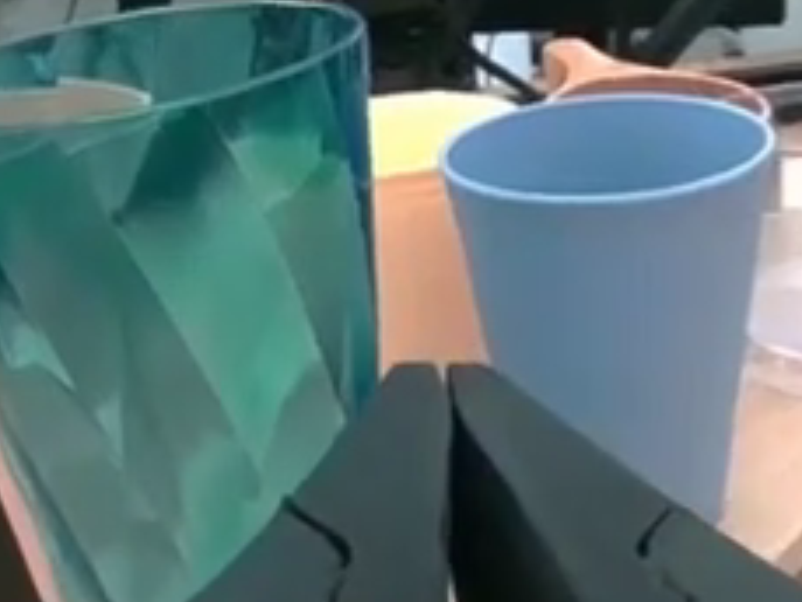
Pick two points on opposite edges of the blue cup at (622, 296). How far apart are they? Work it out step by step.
True span ≈ 6.6 cm
Opposite edges: (471, 274), (745, 315)
Span in the image = √((745 - 471)² + (315 - 274)²) = 277 px
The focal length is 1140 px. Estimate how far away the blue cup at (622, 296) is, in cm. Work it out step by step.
Depth = focal length · true span / span in the image = 1140 · 6.6 / 277 = 27.2 cm
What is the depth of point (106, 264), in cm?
17.6
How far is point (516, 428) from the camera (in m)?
0.09
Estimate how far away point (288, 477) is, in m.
0.20
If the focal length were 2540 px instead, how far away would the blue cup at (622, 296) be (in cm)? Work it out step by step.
Depth = focal length · true span / span in the image = 2540 · 6.6 / 277 = 60.5 cm
